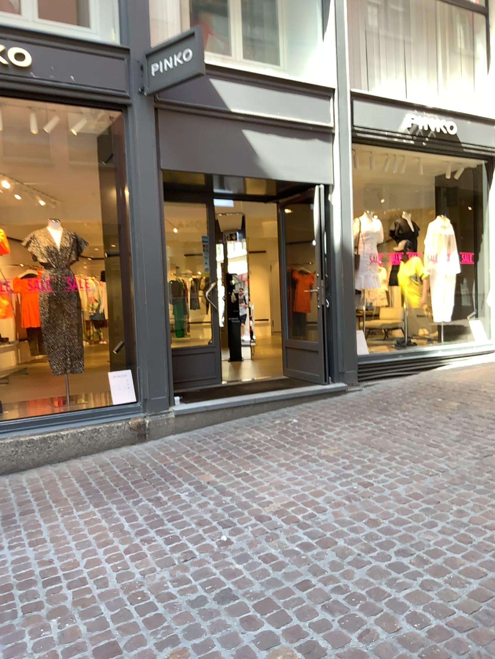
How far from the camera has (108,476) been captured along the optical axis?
412 cm

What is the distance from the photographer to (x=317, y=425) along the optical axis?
496 cm

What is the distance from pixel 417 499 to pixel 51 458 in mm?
2941

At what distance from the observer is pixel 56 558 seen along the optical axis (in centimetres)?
294

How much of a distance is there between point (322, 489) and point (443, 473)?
0.79 metres

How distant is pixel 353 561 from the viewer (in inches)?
103

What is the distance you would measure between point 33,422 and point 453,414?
3.66 m

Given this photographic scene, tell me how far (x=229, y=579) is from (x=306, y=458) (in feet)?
5.41

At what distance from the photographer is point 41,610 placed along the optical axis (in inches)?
98.2

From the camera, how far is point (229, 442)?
4711 mm

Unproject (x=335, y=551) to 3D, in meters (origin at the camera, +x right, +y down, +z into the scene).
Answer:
(0.43, 1.10, 2.72)

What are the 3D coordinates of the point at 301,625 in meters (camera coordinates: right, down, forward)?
(0.21, 1.17, 2.17)

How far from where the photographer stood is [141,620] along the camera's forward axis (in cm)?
232

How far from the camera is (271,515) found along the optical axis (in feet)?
10.5

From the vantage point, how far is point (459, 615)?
2.15 m

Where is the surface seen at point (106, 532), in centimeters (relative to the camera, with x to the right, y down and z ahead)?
(-82, 119, 319)
